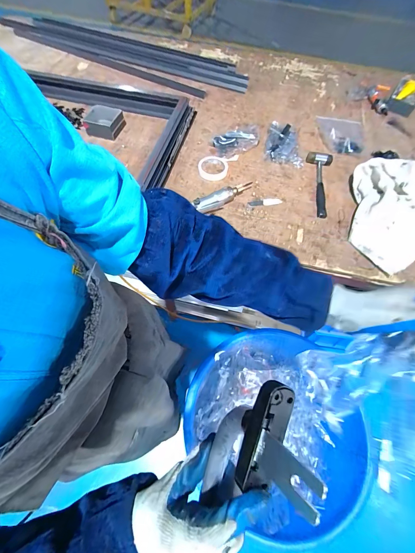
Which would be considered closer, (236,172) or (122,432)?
(122,432)

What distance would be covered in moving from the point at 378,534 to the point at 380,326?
50.57 inches

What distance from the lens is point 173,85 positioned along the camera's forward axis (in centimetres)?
100.1

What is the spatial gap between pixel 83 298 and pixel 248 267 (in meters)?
0.183

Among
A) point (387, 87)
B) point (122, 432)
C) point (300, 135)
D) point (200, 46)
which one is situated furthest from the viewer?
point (200, 46)

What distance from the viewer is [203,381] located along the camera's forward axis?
79.3cm

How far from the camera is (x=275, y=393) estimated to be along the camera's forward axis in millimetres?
197

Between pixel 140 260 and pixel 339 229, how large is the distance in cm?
64.7

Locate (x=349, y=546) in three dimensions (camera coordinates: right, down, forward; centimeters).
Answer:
(56.4, 107.2, 96.4)

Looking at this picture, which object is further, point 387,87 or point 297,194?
point 387,87

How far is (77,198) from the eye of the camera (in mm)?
197

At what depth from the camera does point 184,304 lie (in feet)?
4.097

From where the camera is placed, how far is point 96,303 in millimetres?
172

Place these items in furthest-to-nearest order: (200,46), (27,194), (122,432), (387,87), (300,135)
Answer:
(200,46) → (387,87) → (300,135) → (122,432) → (27,194)

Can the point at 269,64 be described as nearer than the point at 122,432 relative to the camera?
No

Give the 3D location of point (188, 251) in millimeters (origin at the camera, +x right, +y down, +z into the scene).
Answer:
(-22, -30, 285)

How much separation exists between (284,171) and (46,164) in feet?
2.605

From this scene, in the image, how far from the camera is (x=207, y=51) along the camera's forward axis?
1.184 metres

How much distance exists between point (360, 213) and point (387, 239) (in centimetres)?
10.5

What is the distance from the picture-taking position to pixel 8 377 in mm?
158

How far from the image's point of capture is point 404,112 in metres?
0.973

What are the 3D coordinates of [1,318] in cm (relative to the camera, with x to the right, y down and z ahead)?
(-13.0, 2.7, 15.3)

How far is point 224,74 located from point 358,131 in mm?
612
